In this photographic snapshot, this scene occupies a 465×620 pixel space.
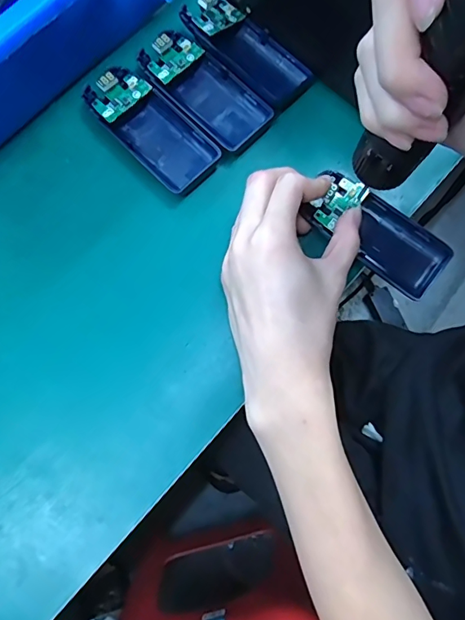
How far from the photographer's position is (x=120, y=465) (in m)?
0.280

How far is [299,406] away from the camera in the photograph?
246 mm

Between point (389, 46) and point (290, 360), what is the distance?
0.152 m

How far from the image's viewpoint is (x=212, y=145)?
0.309 m

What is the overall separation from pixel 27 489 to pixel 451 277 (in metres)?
1.051

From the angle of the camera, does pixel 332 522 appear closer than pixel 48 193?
Yes

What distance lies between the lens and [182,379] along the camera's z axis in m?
0.291

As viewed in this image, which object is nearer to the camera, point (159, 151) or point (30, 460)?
point (30, 460)

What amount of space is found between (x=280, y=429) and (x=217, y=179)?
0.578 feet

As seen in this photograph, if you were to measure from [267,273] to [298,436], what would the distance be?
91mm

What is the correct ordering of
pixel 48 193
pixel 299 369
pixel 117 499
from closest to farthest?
pixel 299 369 < pixel 117 499 < pixel 48 193

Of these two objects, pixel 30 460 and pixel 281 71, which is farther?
pixel 281 71

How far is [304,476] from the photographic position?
0.840 feet

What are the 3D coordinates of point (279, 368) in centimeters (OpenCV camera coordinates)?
(2.6, 3.2, 24.7)

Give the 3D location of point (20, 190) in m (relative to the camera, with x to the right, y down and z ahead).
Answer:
(-0.145, -0.082, 0.314)

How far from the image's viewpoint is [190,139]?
1.032ft

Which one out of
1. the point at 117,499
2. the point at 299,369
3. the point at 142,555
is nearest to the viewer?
the point at 299,369

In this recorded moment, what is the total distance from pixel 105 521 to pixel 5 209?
0.212 meters

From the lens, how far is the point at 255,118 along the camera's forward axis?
0.319 m

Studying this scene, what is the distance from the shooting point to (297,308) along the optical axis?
24.6 centimetres

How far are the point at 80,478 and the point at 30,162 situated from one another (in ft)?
0.704

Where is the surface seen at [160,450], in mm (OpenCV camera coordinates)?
(-44, 85, 280)

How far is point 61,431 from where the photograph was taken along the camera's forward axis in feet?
0.939
